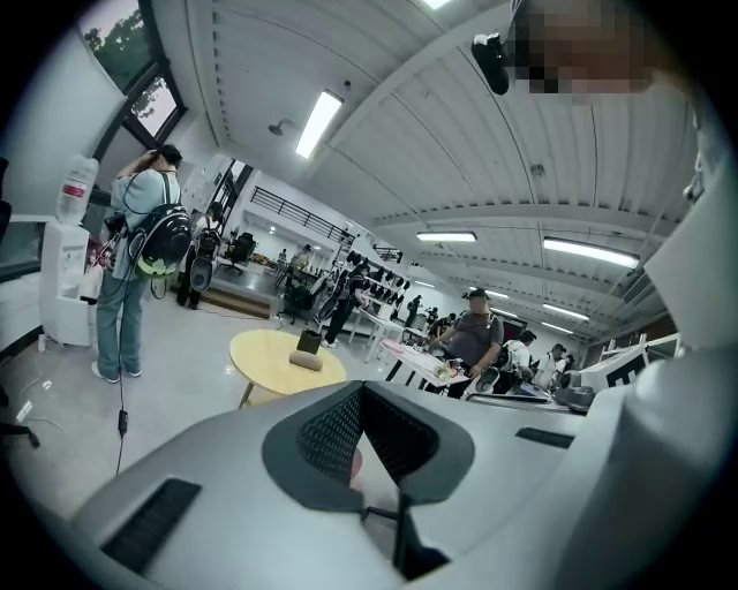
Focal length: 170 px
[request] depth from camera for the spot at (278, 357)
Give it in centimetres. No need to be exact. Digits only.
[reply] 77
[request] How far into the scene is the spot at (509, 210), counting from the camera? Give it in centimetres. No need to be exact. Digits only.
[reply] 176
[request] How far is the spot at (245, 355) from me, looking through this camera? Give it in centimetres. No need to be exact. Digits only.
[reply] 65
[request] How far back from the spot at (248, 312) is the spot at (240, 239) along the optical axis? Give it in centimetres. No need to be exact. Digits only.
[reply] 132
